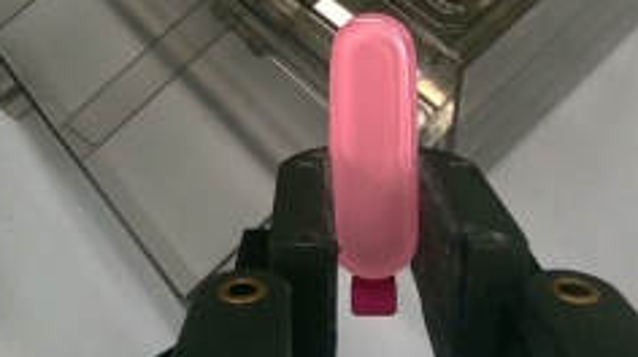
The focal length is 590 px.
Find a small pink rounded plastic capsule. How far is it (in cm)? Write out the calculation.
Location: (371, 52)
Opposite edges: (374, 14), (374, 312)
Size in pixels = 312 - 14 = 298 px
True size ≈ 4.6 cm
Depth = focal length * true size / size in pixels = 590 * 4.6 / 298 = 9.1 cm
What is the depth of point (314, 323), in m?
0.077
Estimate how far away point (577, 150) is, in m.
0.230
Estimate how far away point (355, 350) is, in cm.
21.5
